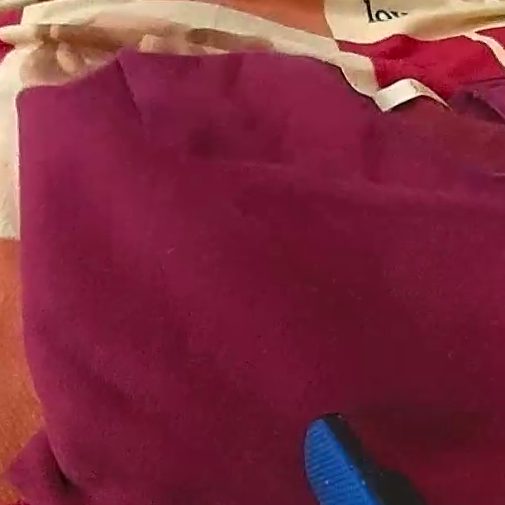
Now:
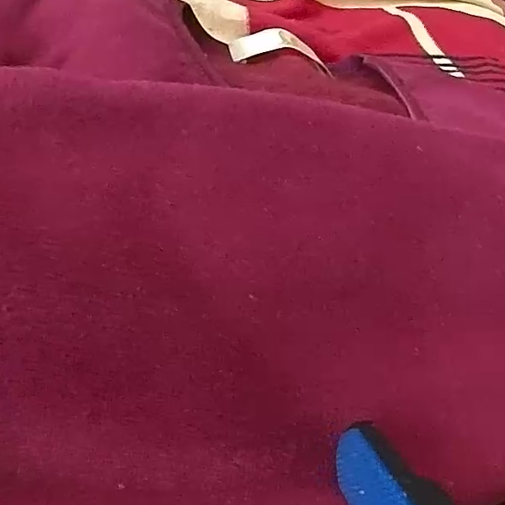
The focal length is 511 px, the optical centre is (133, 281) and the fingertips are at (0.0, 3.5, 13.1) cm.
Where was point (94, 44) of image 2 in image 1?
[298, 114]
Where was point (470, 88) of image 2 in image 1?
out of view
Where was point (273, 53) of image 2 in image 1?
[412, 101]
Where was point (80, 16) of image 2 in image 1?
[277, 89]
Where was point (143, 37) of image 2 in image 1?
[333, 108]
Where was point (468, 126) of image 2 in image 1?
out of view
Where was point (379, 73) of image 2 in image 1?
[488, 104]
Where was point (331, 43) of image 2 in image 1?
[438, 79]
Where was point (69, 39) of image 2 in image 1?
[277, 110]
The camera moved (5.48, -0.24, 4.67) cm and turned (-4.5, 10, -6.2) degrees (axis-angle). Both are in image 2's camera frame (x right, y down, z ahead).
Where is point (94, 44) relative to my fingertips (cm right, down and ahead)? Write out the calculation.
In image 1: (298, 114)
Lens distortion: too large to triangulate
Depth by eye ≈ 15.1 cm
Right of the camera ≈ -1.2 cm
Down from the camera ≈ -7.6 cm
From the fingertips = (right, down, depth) − fingertips = (-1.2, -7.6, 15.1) − (0.0, 3.5, 13.1) = (-1.2, -11.1, 2.0) cm
Between the fingers? no
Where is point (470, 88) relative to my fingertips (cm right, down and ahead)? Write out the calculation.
In image 1: out of view, so can't triangulate
Depth by eye ≈ 20.2 cm
Right of the camera ≈ 17.0 cm
Down from the camera ≈ -9.7 cm
From the fingertips = (right, down, depth) − fingertips = (17.0, -9.7, 20.2) − (0.0, 3.5, 13.1) = (17.0, -13.2, 7.1) cm
Between the fingers? no
